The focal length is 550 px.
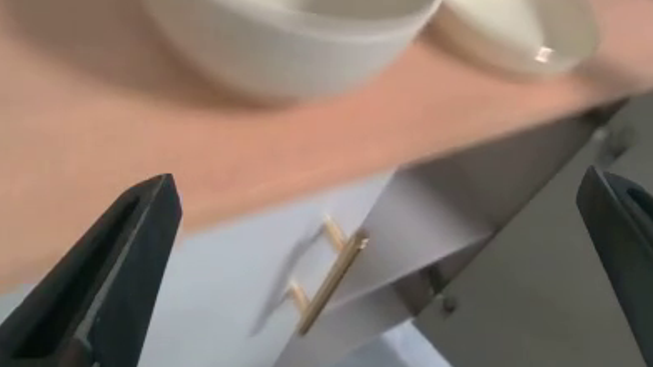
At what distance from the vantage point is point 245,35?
0.676 ft

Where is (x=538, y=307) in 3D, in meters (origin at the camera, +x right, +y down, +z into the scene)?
(0.308, 0.180, 0.763)

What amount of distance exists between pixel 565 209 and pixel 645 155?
0.122m

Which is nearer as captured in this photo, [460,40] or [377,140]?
[377,140]

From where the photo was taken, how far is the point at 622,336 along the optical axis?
0.678 meters

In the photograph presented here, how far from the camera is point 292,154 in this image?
0.760 feet

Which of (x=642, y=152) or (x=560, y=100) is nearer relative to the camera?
(x=560, y=100)

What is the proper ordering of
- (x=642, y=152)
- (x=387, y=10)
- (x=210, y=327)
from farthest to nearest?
(x=642, y=152), (x=210, y=327), (x=387, y=10)

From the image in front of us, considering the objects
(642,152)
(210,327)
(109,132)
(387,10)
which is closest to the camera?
(109,132)

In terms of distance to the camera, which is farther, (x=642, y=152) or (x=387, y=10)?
(x=642, y=152)

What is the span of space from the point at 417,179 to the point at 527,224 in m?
0.171

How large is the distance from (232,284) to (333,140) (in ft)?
0.437

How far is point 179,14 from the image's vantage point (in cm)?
21.4

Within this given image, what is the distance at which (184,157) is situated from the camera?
21.0 cm

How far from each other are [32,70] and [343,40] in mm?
122

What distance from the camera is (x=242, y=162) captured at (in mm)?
219

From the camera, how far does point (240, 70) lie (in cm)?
22.4

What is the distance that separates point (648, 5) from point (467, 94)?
1.160 feet

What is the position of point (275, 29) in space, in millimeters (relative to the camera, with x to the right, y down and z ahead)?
(-18, -56, 201)

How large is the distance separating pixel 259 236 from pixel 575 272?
56.1 centimetres

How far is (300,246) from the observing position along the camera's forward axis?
1.119 ft

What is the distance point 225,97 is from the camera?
9.48 inches

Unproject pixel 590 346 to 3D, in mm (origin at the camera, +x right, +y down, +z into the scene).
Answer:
(364, 224, 718)
